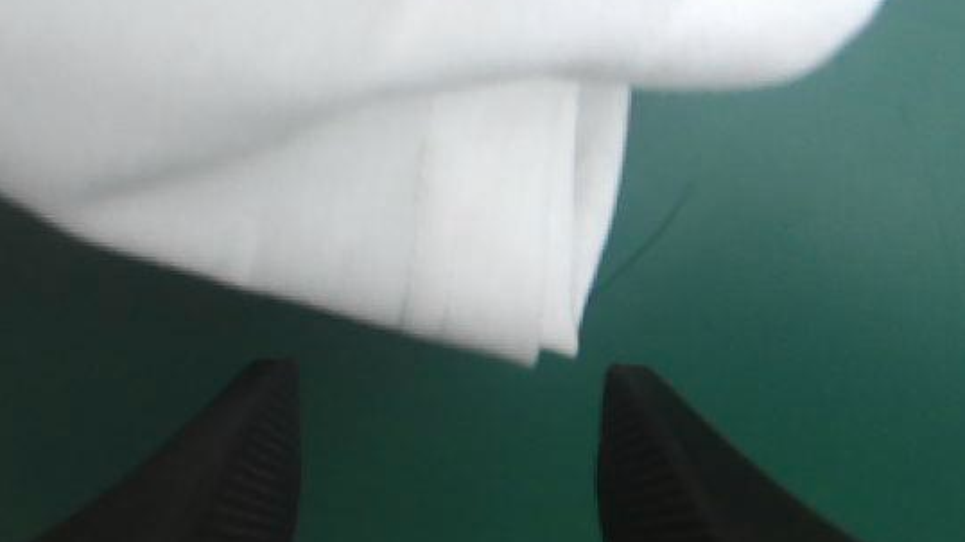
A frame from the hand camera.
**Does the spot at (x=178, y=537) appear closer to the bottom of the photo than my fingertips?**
yes

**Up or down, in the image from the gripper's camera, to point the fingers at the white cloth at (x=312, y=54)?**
up

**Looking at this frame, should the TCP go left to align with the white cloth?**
yes

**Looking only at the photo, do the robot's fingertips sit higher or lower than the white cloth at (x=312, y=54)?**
lower

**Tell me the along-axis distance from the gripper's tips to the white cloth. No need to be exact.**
about 0.03 meters

